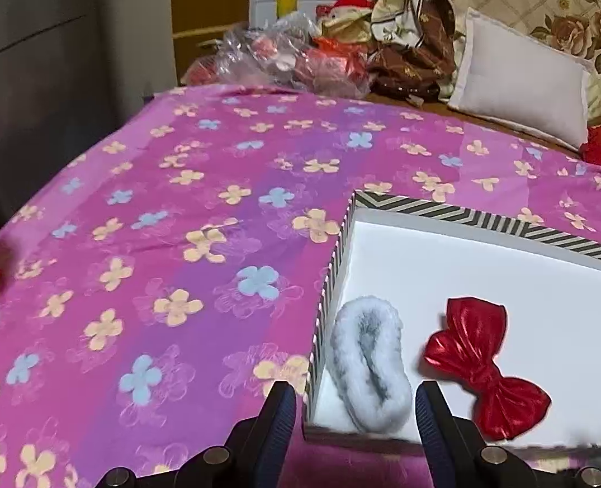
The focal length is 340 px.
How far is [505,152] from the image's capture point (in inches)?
19.41

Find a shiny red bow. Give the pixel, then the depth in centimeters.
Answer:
(485, 367), 19.0 centimeters

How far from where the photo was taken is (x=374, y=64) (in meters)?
0.792

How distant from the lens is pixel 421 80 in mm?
751

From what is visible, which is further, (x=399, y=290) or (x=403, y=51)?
(x=403, y=51)

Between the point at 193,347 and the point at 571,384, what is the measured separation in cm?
29.7

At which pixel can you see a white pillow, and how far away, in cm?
(521, 75), 69.7 cm

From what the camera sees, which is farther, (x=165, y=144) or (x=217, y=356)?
(x=165, y=144)

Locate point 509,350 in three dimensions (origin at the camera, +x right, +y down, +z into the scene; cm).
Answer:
(16.0, 7.9, 22.0)

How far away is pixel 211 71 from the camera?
808mm

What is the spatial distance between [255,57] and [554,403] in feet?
2.889

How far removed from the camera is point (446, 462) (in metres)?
0.066

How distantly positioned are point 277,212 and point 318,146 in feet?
0.576

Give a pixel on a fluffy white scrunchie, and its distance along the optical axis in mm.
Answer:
[370,367], 179 mm

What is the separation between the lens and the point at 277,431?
0.089m

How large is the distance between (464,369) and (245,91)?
2.306 feet

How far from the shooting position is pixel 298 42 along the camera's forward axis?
0.814 m

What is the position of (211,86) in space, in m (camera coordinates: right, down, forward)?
(-0.219, -0.373, 0.733)

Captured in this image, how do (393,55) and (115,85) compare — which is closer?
(393,55)

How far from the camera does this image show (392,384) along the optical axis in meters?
0.167
